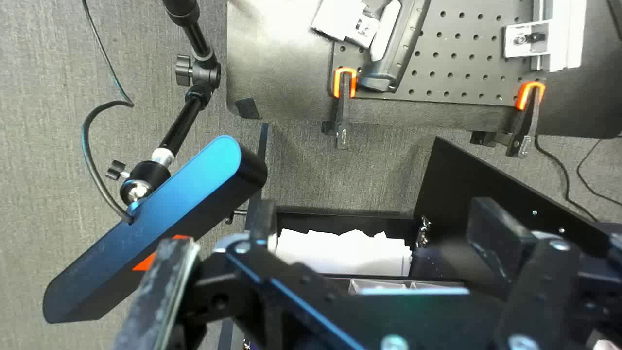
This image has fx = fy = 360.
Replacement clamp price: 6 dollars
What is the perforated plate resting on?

The perforated plate is resting on the dark table.

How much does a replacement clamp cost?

A replacement clamp costs 6 dollars.

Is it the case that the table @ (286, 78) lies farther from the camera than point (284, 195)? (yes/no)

No

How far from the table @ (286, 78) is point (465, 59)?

9.2 inches

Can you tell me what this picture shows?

It is a view from above of a dark work table with a perforated plate clamped to it, an open black container holding white material, a blue and black bar-shaped device on a jointed arm, and dark gripper parts at the bottom, all over a grey floor.

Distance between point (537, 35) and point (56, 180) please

58.4 inches

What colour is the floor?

The floor is grey.

